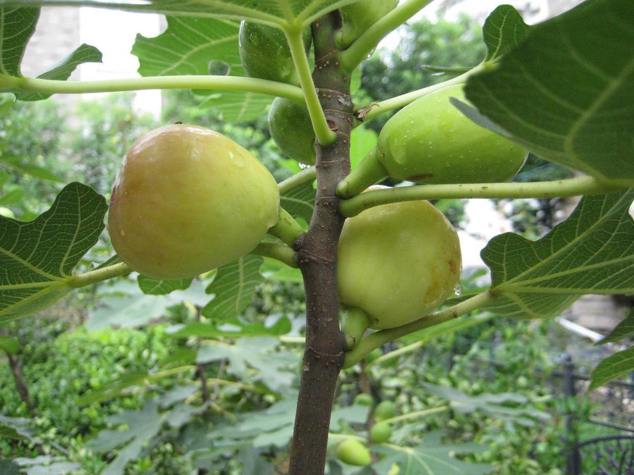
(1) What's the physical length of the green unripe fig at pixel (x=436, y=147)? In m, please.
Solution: 0.058 meters.
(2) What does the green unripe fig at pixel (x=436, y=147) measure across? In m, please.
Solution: 0.028 meters.
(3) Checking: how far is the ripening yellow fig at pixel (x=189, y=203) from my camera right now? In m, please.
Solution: 0.210 meters.
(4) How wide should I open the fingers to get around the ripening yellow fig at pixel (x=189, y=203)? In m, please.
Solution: 0.045 meters.
